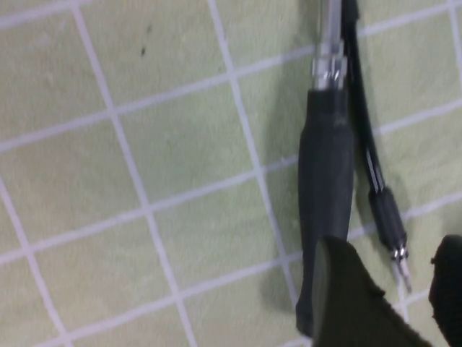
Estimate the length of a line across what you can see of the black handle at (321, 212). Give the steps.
Real size ≈ 1.9 cm
Opposite edges: (299, 212), (349, 213)
Size in pixels = √((349 − 299)² + (213 − 212)²) = 50 px
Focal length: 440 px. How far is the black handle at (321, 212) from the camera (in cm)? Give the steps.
Distance = focal length × real size ÷ size in pixels = 440 × 1.9 ÷ 50 = 16.7 cm
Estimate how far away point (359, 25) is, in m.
0.176
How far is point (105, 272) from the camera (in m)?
0.181
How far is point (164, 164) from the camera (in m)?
0.177
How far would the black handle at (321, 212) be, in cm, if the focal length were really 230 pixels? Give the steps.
Distance = focal length × real size ÷ size in pixels = 230 × 1.9 ÷ 50 = 8.7 cm
